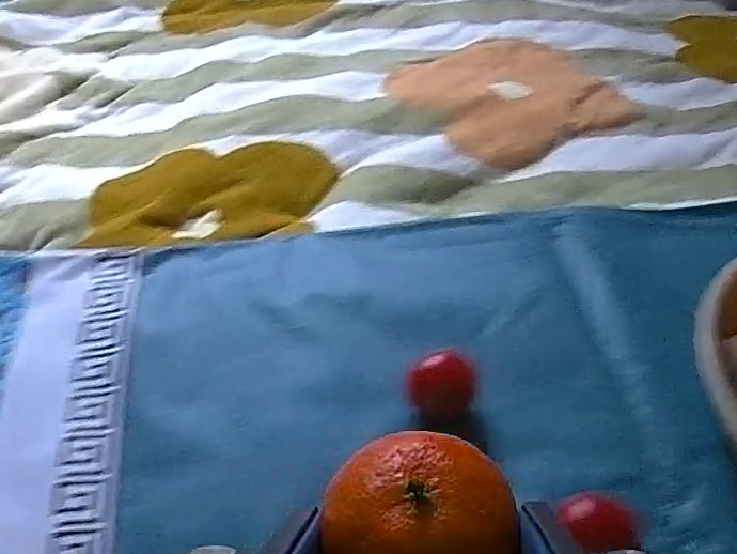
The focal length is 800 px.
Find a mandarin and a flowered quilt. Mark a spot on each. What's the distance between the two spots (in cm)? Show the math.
Mandarin: pixel (418, 528), depth ≈ 13.5 cm
Flowered quilt: pixel (223, 106), depth ≈ 88.9 cm
Gap across the image ≈ 38.6 cm
Depth gap = 88.9 - 13.5 = 75.4 cm
Total distance = √(gap across the image² + depth gap²) = √(38.6² + 75.4²) = 84.7 cm
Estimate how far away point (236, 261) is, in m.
0.421
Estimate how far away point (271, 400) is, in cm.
35.5
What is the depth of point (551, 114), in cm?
89.6
